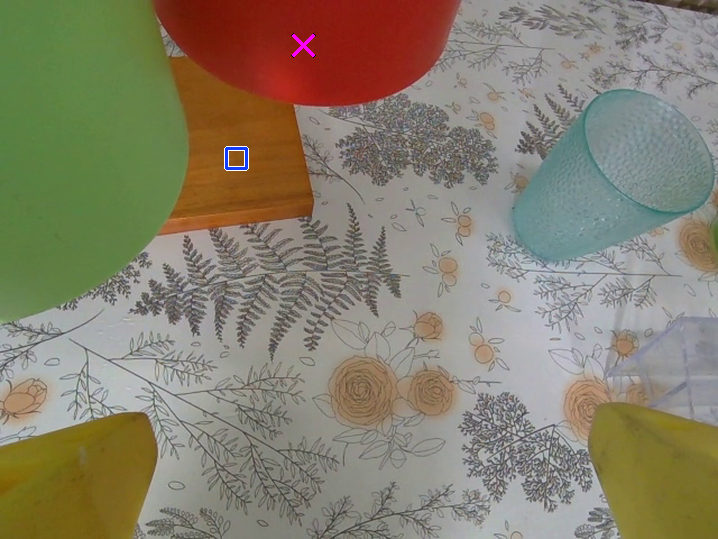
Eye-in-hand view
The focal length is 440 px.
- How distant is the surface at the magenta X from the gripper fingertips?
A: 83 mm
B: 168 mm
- A
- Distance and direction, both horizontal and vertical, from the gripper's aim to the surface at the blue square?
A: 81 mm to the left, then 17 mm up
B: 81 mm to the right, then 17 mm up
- A
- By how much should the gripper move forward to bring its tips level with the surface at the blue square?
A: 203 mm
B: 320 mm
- A
